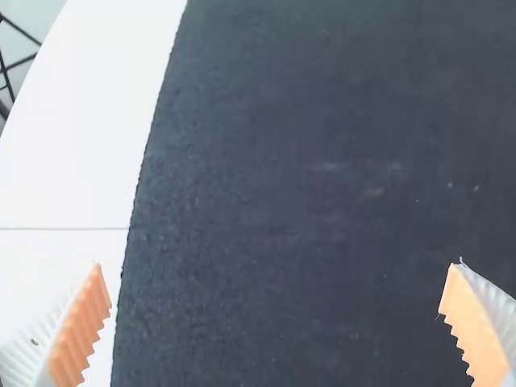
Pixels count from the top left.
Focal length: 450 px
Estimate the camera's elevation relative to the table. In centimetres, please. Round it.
roughly 35 cm

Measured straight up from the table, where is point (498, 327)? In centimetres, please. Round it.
roughly 25 cm

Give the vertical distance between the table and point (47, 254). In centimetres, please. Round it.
roughly 0 cm

